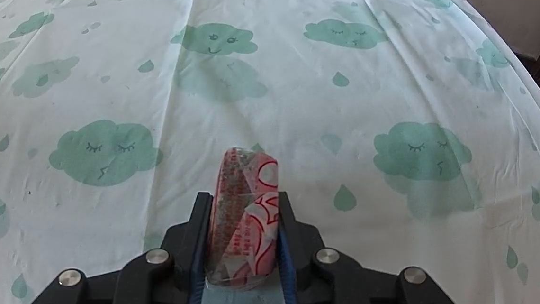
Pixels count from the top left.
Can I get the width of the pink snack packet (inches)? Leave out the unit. 0.9
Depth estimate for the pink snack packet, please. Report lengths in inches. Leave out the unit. 3.6
